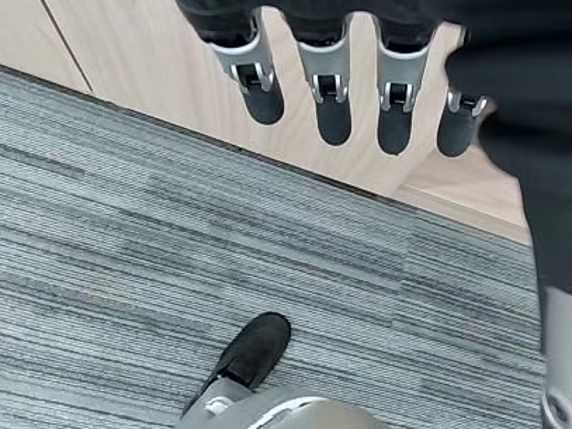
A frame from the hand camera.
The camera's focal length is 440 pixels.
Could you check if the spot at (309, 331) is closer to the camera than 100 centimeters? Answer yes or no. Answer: Yes
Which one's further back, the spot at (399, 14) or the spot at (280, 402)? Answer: The spot at (280, 402)
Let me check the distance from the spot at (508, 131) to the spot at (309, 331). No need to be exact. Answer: 61 centimeters
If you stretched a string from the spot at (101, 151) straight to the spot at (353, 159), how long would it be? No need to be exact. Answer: 35 centimeters
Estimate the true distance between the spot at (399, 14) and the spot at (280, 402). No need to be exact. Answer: 19 centimeters
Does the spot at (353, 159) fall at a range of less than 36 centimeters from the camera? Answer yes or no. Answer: No
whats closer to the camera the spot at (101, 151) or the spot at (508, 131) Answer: The spot at (508, 131)
